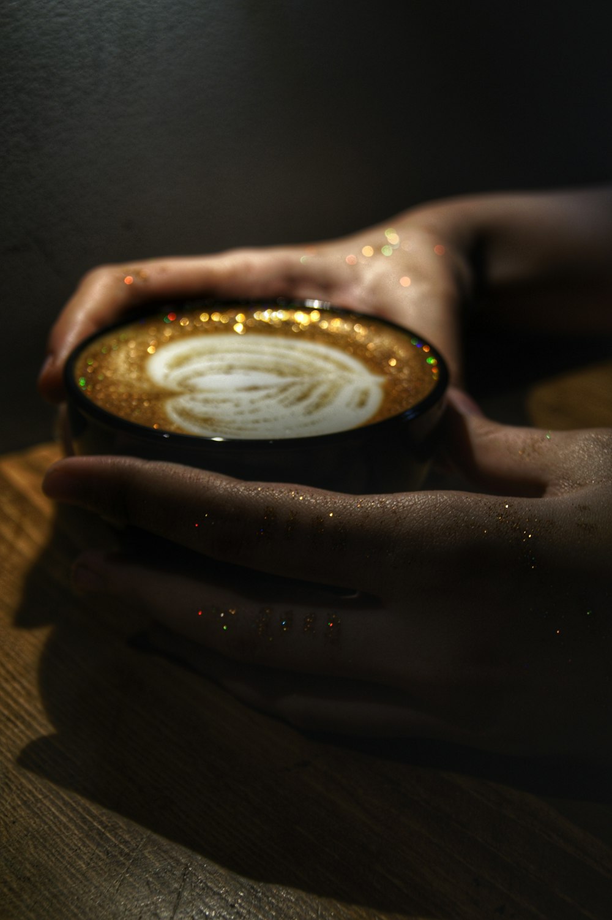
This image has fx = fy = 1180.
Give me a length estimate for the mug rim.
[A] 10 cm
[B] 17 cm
A
